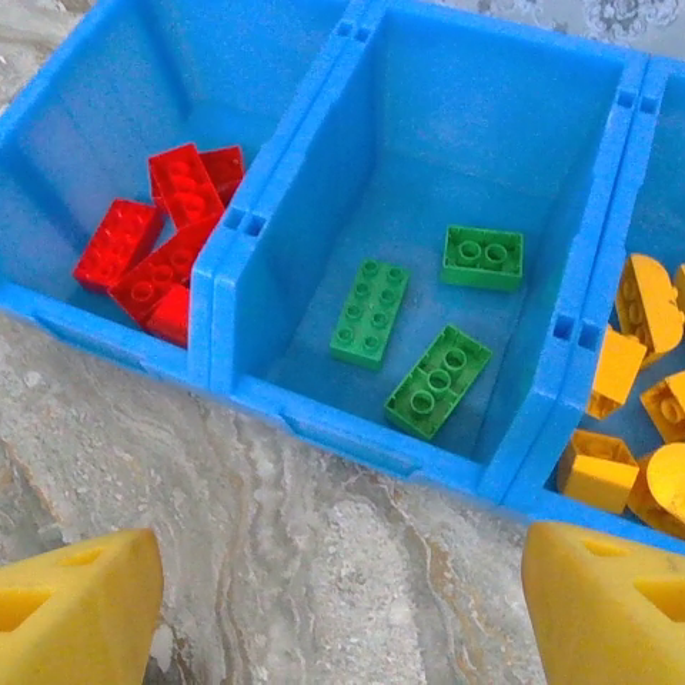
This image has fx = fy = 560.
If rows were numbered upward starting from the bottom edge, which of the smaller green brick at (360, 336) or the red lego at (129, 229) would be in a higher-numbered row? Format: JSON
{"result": "the red lego"}

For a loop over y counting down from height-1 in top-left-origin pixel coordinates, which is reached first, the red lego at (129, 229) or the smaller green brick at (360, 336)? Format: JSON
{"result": "the smaller green brick"}

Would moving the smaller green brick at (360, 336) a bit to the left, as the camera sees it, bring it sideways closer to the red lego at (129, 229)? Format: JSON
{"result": "yes"}

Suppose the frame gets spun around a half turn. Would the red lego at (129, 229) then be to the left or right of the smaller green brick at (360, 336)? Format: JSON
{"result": "right"}

